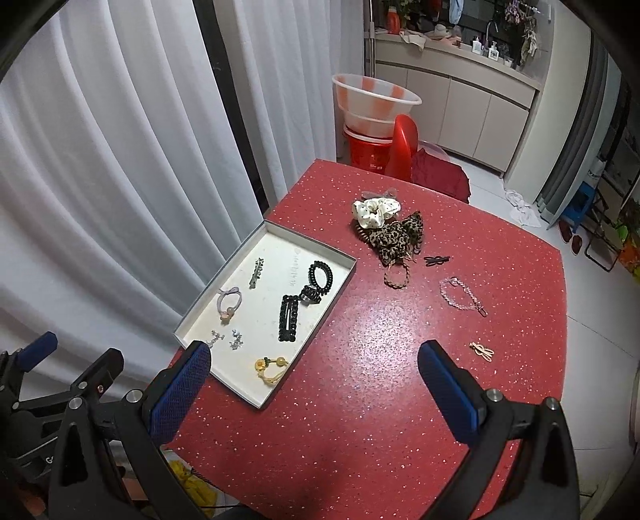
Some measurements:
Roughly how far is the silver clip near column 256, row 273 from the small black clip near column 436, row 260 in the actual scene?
About 346 millimetres, straight-line.

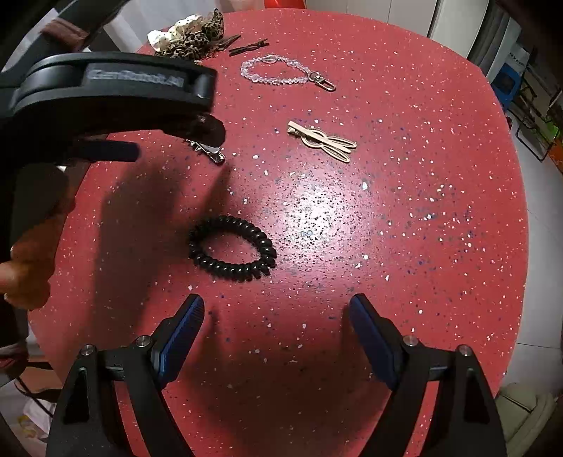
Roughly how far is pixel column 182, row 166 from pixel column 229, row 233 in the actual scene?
About 78 millimetres, straight-line.

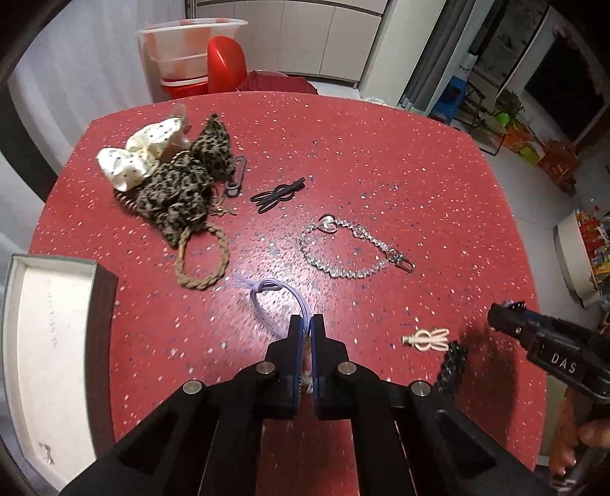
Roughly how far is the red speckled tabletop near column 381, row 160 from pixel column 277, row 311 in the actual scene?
About 215 millimetres, straight-line.

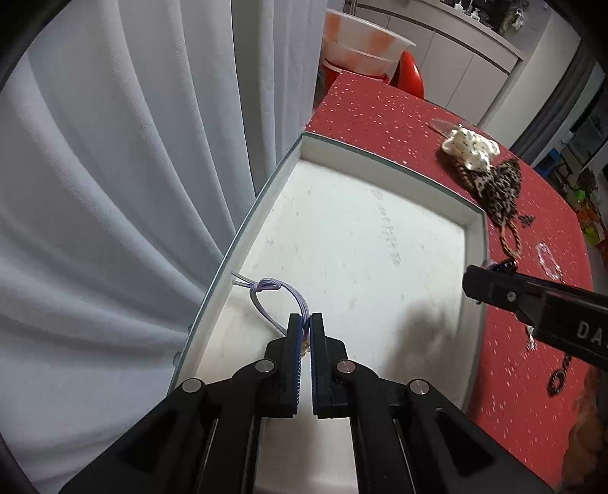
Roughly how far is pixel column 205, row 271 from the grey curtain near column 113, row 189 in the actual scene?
About 301 millimetres, straight-line.

